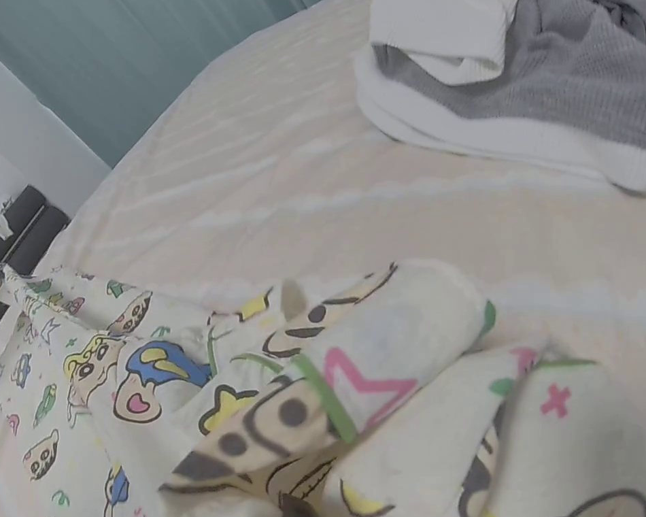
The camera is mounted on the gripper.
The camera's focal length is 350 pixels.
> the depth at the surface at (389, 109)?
0.263 meters
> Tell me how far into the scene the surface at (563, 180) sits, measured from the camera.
0.171 meters
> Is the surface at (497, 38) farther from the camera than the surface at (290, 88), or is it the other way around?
the surface at (290, 88)
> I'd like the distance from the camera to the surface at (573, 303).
0.127 meters
